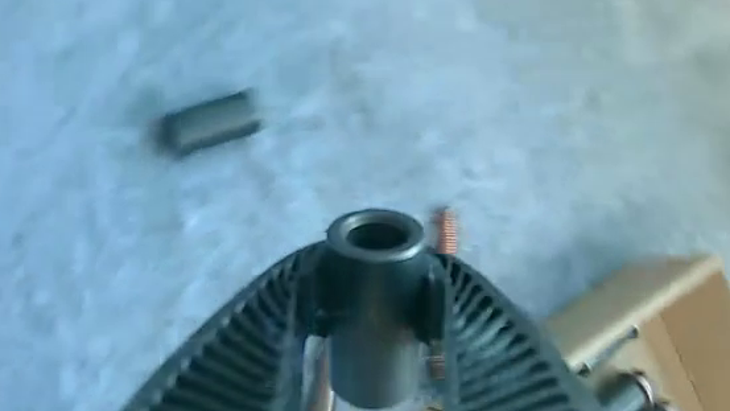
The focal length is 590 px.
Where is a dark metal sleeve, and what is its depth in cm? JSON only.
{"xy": [214, 122], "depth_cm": 23.2}
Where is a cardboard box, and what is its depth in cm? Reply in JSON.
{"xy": [696, 349], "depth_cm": 31.1}
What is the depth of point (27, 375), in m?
0.196
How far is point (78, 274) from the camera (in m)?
0.210
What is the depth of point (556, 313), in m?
0.295
